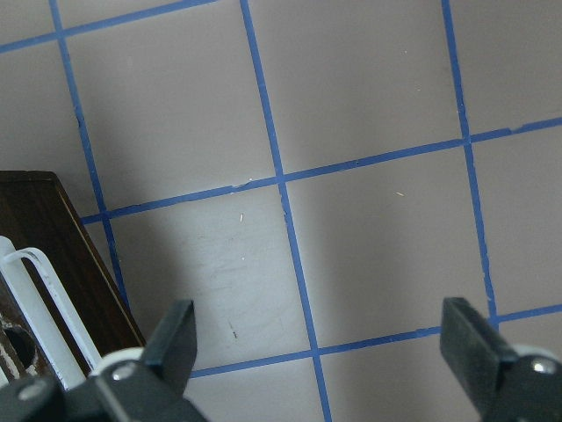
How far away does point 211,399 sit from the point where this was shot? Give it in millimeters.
It's about 555 millimeters away.
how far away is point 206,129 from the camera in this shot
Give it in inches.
It's roughly 20.3 inches from the lens.
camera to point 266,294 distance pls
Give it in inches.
That's 21.1 inches.
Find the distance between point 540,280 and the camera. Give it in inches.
Roughly 20.6 inches.
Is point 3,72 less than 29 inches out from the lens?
yes
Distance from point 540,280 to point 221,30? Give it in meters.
That's roughly 0.509 meters.
